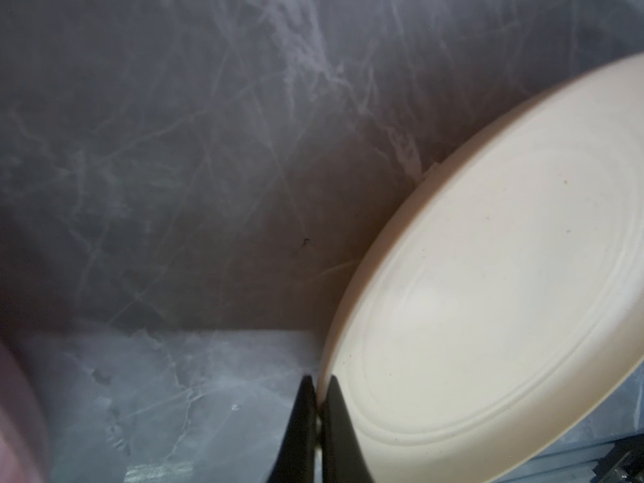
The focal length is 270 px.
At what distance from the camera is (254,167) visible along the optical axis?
0.08 meters

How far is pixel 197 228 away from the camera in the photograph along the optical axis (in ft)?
0.28

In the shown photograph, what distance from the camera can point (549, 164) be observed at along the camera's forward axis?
0.329 feet

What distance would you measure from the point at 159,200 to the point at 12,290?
0.167 feet

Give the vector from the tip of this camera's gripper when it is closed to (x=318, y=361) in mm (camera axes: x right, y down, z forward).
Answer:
(0, 2, 31)

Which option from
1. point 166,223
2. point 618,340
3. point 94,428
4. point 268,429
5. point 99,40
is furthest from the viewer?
point 618,340

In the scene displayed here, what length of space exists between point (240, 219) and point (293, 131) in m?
0.03

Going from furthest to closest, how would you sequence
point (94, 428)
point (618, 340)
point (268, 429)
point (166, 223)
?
point (618, 340)
point (268, 429)
point (94, 428)
point (166, 223)

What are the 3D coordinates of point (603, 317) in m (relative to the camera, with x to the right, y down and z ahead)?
(0.157, 0.040, 0.153)

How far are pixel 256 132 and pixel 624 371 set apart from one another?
0.758ft

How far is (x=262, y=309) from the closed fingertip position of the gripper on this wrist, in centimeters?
3.5

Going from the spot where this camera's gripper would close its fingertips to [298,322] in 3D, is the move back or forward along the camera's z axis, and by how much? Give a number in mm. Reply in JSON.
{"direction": "forward", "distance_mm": 19}

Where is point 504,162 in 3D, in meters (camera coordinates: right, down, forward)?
(0.064, -0.026, 0.095)

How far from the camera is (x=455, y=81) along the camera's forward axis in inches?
3.51

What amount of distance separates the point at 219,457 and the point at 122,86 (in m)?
0.15

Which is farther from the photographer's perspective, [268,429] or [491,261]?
[268,429]

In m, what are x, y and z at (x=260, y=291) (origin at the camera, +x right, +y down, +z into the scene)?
(-0.023, 0.018, 0.103)

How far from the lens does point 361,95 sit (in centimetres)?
8.3

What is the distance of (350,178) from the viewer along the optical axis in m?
0.09

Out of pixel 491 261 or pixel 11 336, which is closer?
pixel 11 336

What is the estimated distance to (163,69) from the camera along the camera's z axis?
68 mm

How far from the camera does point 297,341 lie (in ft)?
0.39

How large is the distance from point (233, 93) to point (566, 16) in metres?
0.11

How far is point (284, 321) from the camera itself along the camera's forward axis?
4.38 inches

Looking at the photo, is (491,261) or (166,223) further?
(491,261)

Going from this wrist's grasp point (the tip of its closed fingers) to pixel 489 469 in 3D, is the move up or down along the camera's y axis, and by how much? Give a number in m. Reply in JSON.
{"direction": "down", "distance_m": 0.071}

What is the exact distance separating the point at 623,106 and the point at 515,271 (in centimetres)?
6.5
